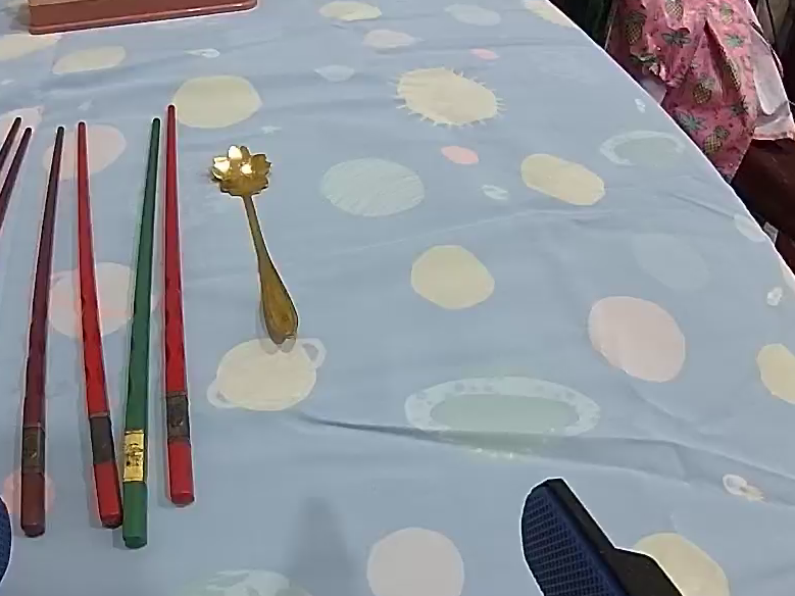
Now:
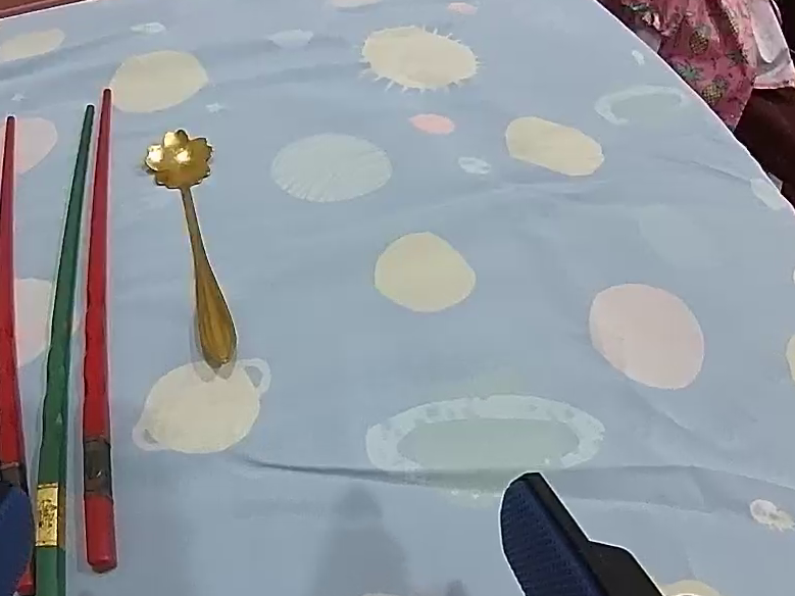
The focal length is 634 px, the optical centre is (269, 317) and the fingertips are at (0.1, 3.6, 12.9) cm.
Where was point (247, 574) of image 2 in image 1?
[305, 509]
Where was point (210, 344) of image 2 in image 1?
[275, 325]
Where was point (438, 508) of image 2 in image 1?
[465, 464]
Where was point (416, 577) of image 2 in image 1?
[448, 516]
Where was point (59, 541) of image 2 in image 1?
[144, 478]
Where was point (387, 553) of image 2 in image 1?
[423, 496]
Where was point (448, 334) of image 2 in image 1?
[472, 327]
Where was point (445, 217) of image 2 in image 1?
[470, 234]
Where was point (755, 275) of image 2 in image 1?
[734, 295]
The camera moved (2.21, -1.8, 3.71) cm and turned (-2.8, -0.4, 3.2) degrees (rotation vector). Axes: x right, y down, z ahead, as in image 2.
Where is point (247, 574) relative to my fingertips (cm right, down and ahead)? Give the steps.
In image 1: (305, 509)
Lens distortion: too large to triangulate
Estimated depth: about 15.7 cm
Right of the camera: about -0.6 cm
Down from the camera: about 6.8 cm
Offset = (right, down, depth) - fingertips = (-0.6, 6.8, 15.7) - (0.1, 3.6, 12.9) = (-0.7, 3.2, 2.8) cm
Between the fingers? no
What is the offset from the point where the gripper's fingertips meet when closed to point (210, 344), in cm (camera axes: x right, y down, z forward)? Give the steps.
In image 1: (275, 325)
Lens distortion: small
Corrected for the turn = (275, 325) rotated by (2.8, 0.4, -3.2) degrees = (279, 294)
Disparity in x = 279 - 210 = 69 px
Pixels from centre = 279 - 269 = 10 px
Depth = (focal length * move right - pixels from centre * move ahead) / disparity = (634 * 2.21 - 10 * 3.71) / 69 = (1401.14 - 37.1) / 69 = 1364.04 / 69 = 19.8 cm
Right of the camera = (x - centre x) * depth / focal length = (210 - 269) * 19.8 / 634 = -1.8 cm
Down from the camera = (y - centre y) * depth / focal length = (344 - 317) * 19.8 / 634 = 0.8 cm
Offset = (right, down, depth) - fingertips = (-1.8, 0.8, 19.8) - (0.1, 3.6, 12.9) = (-1.9, -2.8, 6.9) cm
Between the fingers? no
